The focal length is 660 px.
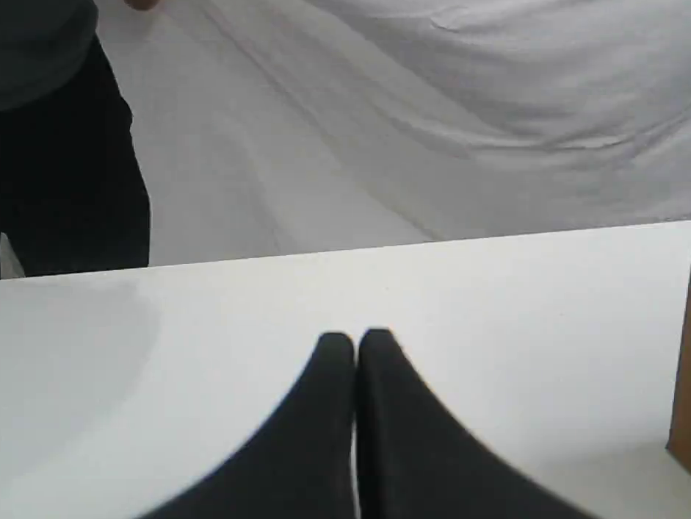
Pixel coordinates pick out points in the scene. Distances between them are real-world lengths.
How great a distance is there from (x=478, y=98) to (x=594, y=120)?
21.2cm

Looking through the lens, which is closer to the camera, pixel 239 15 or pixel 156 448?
pixel 156 448

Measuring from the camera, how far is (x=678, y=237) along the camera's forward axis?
2.156 feet

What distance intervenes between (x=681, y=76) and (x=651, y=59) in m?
0.065

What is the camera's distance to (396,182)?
99.9 centimetres

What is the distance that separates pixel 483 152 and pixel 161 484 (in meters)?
0.750

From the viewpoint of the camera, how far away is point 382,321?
0.566 metres

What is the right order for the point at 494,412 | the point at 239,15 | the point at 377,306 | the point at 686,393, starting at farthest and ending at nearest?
the point at 239,15 > the point at 377,306 > the point at 494,412 > the point at 686,393

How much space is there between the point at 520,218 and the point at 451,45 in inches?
12.48

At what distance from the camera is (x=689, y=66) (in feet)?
3.439

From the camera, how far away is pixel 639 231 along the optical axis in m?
0.677

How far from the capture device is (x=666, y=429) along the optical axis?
1.368 ft

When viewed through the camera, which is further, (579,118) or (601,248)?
(579,118)

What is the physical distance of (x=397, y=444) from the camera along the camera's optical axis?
0.080 meters

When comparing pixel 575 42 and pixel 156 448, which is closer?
pixel 156 448

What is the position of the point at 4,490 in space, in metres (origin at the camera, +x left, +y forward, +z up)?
(0.215, 0.428, -0.145)

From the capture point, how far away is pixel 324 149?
94.7cm

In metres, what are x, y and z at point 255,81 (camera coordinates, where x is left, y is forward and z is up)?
(0.122, 0.883, 0.240)

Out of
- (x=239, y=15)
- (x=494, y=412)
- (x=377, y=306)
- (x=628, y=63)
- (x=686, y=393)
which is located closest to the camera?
(x=686, y=393)

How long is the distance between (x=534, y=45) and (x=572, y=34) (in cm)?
6.5

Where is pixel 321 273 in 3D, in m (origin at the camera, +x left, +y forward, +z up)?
(0.024, 0.667, -0.014)

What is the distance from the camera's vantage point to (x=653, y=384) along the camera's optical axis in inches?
17.97

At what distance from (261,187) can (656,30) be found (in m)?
0.655
